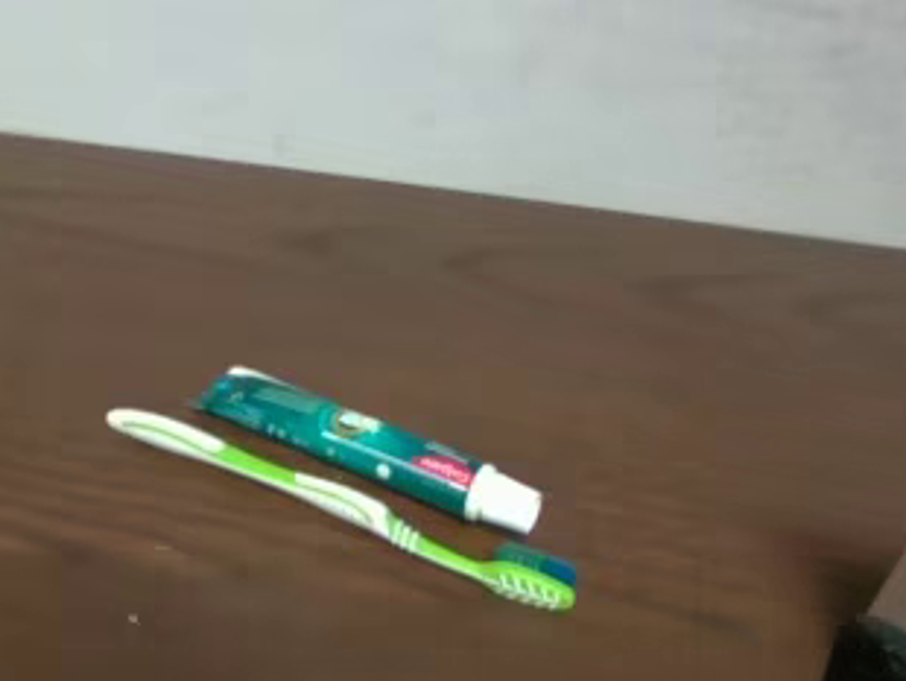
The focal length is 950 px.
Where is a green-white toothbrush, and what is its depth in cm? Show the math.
Position in the image: (527, 577)
Endpoints: (108, 425), (573, 592)
Size in pixels = sqrt((573 - 108)**2 + (592 - 425)**2) = 494 px
True size ~ 18.3 cm
Distance = focal length * true size / size in pixels = 950 * 18.3 / 494 = 35.2 cm
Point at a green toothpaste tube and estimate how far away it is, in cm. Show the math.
Position in the image: (416, 466)
Endpoints: (216, 383), (537, 516)
Size in pixels = sqrt((537 - 216)**2 + (516 - 383)**2) = 347 px
True size ~ 14.0 cm
Distance = focal length * true size / size in pixels = 950 * 14.0 / 347 = 38.3 cm
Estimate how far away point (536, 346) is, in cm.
46.8
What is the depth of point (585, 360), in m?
0.460
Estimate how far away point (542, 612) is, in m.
0.322
